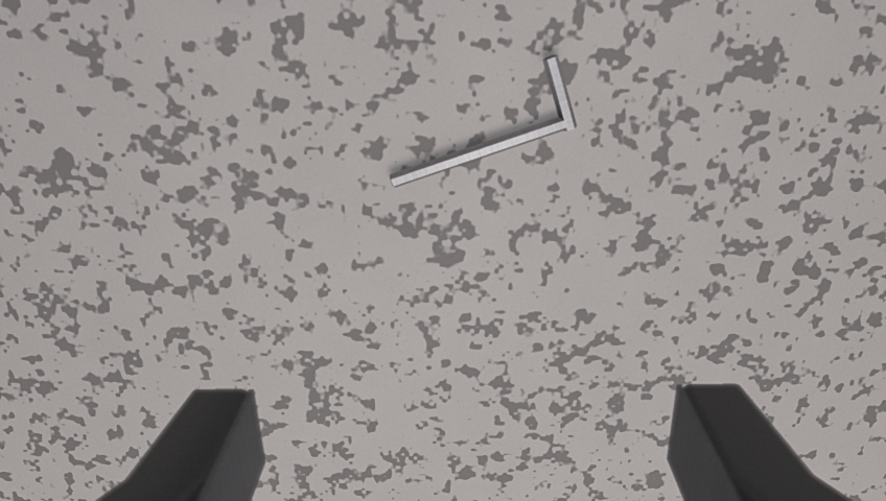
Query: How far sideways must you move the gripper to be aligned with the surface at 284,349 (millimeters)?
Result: left: 52
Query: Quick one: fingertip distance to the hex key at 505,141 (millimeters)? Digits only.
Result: 96
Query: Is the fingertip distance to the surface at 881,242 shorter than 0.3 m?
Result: yes
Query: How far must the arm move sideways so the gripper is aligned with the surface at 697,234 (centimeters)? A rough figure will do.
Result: right: 7
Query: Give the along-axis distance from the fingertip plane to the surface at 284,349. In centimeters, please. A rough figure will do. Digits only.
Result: 10
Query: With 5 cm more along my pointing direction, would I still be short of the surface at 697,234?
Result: yes
